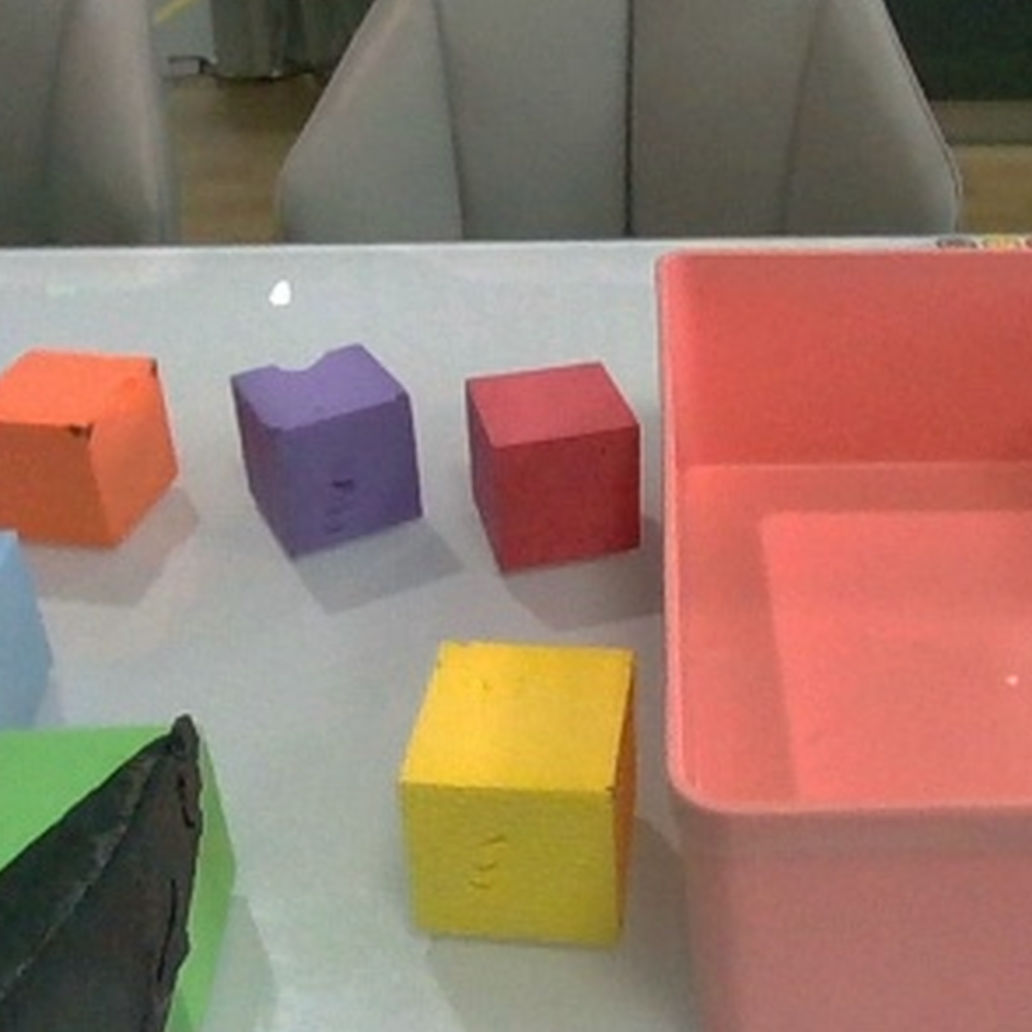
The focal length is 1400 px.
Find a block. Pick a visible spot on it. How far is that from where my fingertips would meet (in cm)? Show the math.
Where the fingertips would meet: pixel (717, 753), depth ≈ 10.0 cm
Block: pixel (516, 788), depth ≈ 37.7 cm
Forward = object depth - fingertip depth = 37.7 - 10.0 = 27.7 cm
Right of the fingertips ≈ -3.3 cm
Down from the fingertips ≈ 7.2 cm
Straight-line distance = √(forward² + right² + down²) = √(27.7² + (-3.3)² + 7.2²) = 28.8 cm
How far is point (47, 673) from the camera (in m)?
0.52
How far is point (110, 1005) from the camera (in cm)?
8.4
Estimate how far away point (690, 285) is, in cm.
59.5
